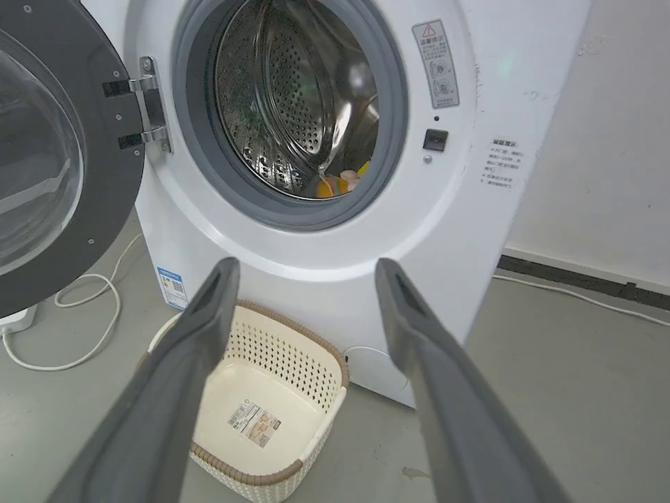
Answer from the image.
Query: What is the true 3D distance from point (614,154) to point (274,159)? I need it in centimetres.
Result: It comes to 74.3 centimetres.
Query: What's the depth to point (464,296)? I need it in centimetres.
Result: Approximately 45.0 centimetres.
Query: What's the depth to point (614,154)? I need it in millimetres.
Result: 769 millimetres or so.
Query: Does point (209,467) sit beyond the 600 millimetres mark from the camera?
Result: No
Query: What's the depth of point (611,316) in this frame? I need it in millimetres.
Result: Maybe 871 millimetres.
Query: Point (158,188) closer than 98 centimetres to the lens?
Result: Yes
